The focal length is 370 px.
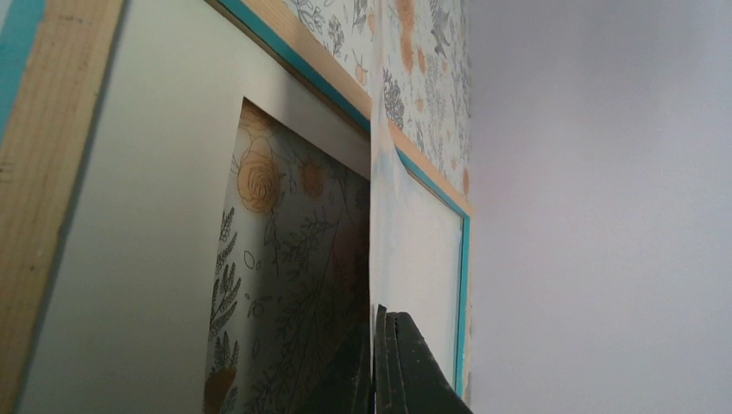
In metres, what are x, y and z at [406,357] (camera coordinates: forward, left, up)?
(0.067, -0.007, -0.027)

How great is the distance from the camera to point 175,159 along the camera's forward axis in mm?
126

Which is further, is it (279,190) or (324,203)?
(324,203)

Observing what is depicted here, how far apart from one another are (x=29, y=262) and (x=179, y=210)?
0.166ft

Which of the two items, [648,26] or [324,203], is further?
[648,26]

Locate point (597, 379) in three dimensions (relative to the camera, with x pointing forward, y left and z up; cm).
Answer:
(46.5, -29.2, -21.5)

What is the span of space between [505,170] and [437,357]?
28.5 cm

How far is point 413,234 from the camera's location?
322 millimetres

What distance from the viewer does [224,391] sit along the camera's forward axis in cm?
14.6

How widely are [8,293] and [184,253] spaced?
5.4 cm

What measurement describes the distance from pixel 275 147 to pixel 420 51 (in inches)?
9.52

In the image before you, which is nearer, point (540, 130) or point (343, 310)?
point (343, 310)

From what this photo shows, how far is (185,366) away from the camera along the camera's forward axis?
0.415 ft

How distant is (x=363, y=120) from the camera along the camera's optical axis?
0.728ft

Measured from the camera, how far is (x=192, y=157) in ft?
0.431

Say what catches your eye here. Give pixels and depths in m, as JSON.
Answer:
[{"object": "cream mat", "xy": [155, 216], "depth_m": 0.120}, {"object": "floral cloth", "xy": [285, 259], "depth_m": 0.180}]

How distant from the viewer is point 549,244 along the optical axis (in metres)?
0.498

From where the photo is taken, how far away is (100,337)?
102mm
